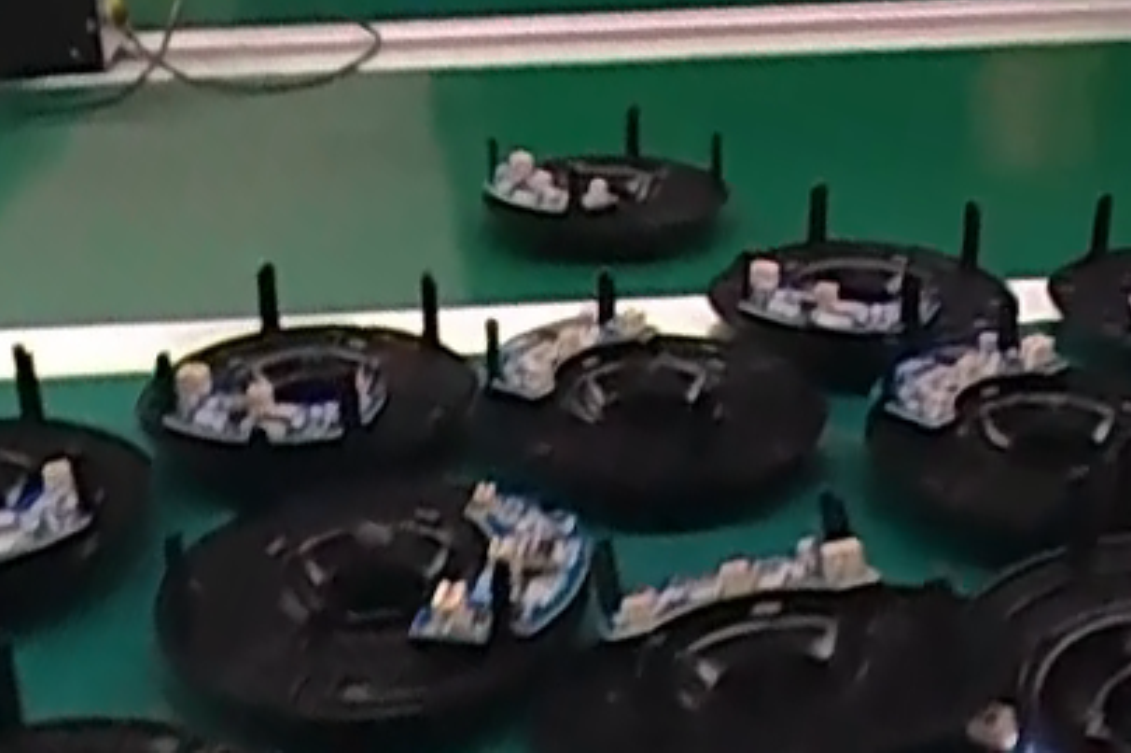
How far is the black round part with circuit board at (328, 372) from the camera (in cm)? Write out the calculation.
Endpoints: (137, 408), (472, 366)
Real size ≈ 10.4 cm
Size in the image = √((472 - 137)² + (408 - 366)²) = 338 px
Focal length ≈ 1580 px
Depth = focal length · real size / size in the image = 1580 · 10.4 / 338 = 48.6 cm
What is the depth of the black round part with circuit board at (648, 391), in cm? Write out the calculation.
Endpoints: (485, 326), (800, 480)
Real size ≈ 10.4 cm
Size in the image = √((800 - 485)² + (480 - 326)²) = 351 px
Depth = focal length · real size / size in the image = 1580 · 10.4 / 351 = 46.8 cm
